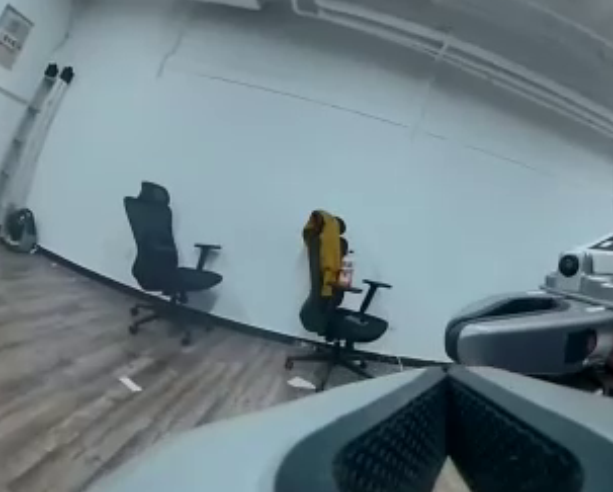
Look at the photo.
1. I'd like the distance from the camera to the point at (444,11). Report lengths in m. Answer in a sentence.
The point at (444,11) has a depth from the camera of 2.28 m.
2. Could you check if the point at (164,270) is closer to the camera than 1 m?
nope
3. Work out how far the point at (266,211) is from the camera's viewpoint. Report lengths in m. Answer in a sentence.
As far as I can tell, the point at (266,211) is 2.79 m from the camera.
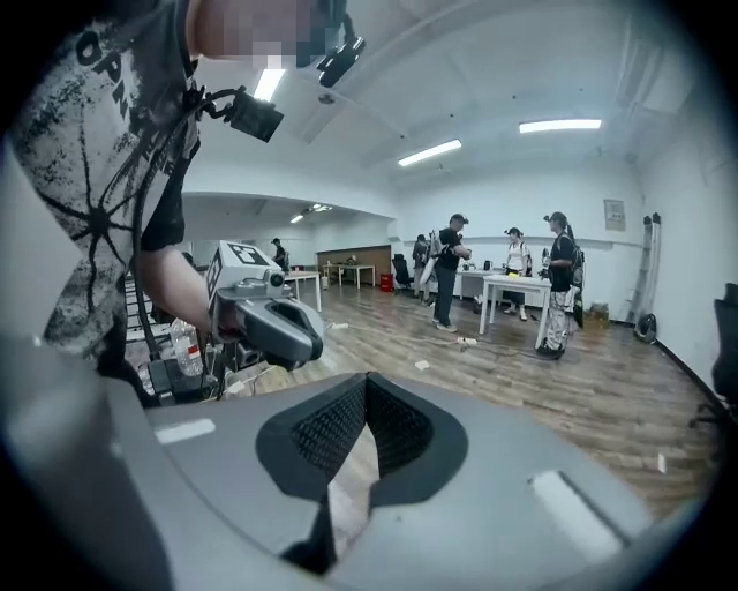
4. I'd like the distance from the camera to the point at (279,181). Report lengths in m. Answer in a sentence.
The point at (279,181) has a depth from the camera of 2.64 m.
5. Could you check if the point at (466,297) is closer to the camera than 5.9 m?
yep
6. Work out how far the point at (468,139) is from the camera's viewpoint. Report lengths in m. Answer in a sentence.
As far as I can tell, the point at (468,139) is 2.40 m from the camera.
